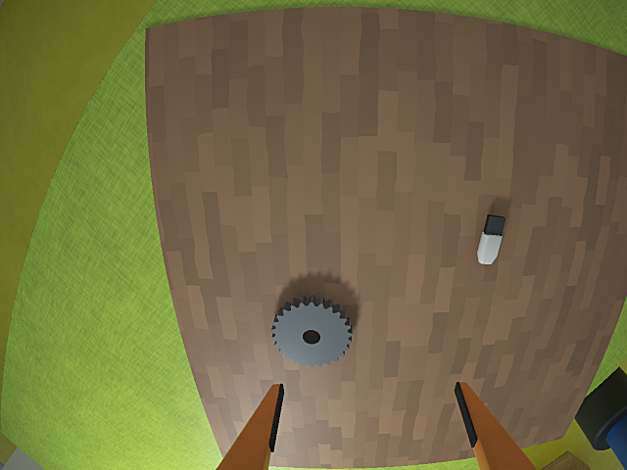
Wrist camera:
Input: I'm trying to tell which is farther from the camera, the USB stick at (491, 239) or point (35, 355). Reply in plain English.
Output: Point (35, 355), it's more distant.
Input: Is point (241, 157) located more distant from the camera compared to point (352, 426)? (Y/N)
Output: N.
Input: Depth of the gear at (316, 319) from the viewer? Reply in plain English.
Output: That's 22.7 cm.
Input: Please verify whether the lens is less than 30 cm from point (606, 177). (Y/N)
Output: Y.
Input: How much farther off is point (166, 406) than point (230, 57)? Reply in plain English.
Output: About 10.3 cm.
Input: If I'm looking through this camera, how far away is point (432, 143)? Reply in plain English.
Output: Roughly 19.4 cm from the viewpoint.
